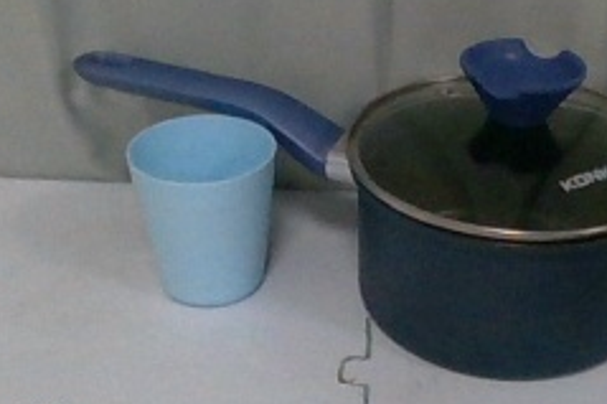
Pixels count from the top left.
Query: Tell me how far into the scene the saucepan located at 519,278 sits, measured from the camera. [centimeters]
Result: 46.7 cm.
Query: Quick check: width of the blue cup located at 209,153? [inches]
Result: Just about 2.6 in.
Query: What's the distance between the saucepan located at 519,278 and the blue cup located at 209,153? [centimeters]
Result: It comes to 19.5 cm.
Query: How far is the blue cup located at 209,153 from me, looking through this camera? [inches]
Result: I'd say 22.2 in.
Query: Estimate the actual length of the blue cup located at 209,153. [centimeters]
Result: I'd guess 10.4 cm.
